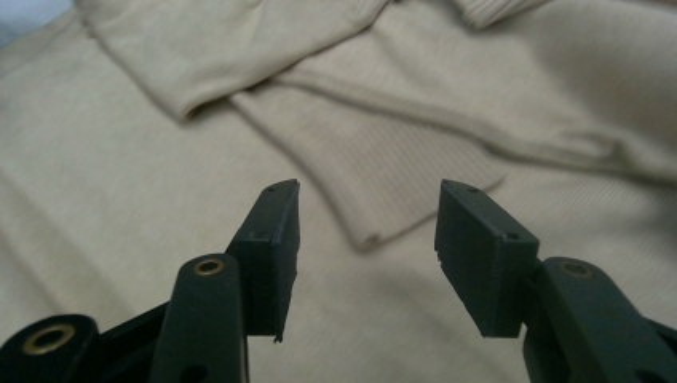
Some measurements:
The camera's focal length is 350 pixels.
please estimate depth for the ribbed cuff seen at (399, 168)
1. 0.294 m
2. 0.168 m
2
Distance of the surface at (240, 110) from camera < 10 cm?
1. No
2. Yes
1
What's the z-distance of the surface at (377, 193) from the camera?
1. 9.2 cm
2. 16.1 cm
2
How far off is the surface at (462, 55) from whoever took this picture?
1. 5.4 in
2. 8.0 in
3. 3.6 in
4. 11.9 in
2
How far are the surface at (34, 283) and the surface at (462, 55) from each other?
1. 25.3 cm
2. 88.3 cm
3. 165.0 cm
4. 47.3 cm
1
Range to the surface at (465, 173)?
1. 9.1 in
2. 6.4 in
2
